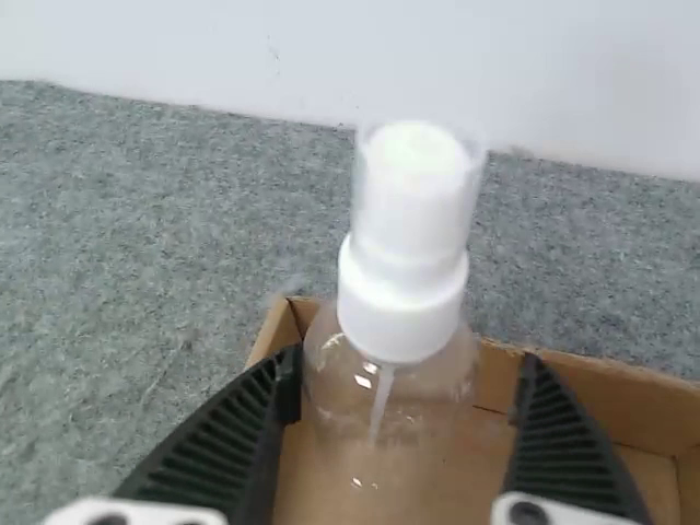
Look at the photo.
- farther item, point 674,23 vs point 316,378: point 674,23
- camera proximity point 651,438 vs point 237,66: point 651,438
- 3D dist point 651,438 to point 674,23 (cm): 25.2
